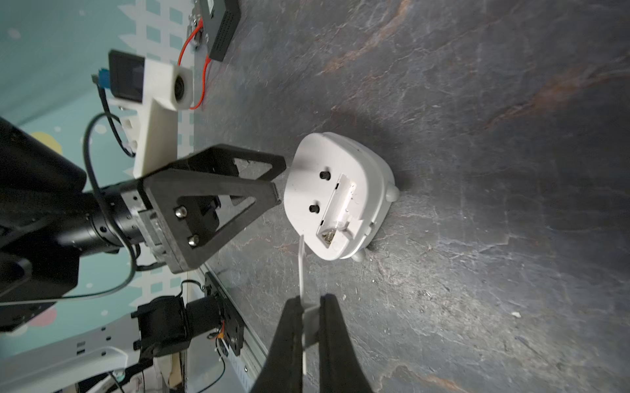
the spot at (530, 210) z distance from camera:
12 centimeters
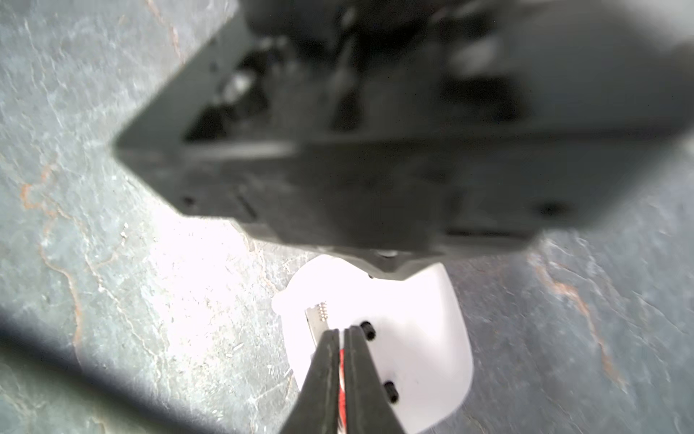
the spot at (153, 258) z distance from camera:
15 centimeters
